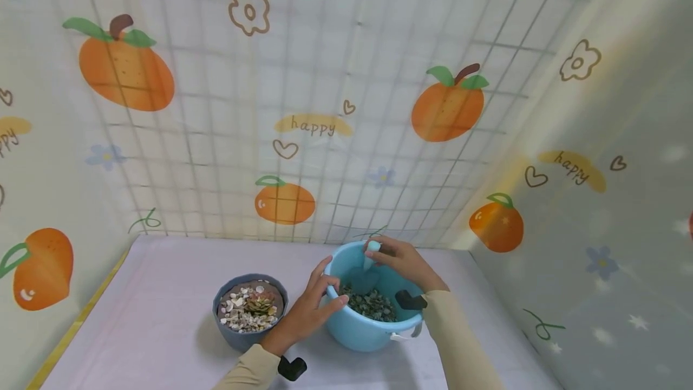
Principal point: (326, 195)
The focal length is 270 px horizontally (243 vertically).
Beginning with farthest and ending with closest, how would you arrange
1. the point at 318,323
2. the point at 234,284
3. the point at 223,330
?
the point at 234,284, the point at 223,330, the point at 318,323

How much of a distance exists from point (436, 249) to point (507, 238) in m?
0.224

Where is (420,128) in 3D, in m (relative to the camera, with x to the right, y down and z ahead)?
(0.196, -0.156, 0.561)

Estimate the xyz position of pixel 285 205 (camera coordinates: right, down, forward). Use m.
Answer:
(-0.108, 0.029, 0.707)

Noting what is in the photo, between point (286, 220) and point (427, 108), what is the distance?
0.462 metres

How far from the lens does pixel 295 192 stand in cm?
67.5

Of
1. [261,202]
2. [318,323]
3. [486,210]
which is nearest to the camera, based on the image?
[318,323]

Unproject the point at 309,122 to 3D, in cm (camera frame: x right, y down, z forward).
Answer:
(-3.3, -16.7, 54.8)

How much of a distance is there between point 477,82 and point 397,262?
1.356 ft

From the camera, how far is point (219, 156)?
612 mm

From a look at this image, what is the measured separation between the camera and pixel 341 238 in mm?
803

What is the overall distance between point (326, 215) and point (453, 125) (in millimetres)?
387

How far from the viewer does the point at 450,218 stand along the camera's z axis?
787 mm

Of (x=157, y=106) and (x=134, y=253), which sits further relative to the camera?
(x=134, y=253)

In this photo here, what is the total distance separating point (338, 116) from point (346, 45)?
0.137 metres

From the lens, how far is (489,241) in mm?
781

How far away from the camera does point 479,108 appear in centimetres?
54.9

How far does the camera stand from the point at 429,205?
72.4 centimetres

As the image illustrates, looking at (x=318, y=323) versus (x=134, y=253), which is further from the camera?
(x=134, y=253)

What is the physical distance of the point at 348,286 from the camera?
2.196 ft

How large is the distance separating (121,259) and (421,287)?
73.3 cm

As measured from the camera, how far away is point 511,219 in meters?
0.710

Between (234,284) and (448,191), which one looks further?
(448,191)
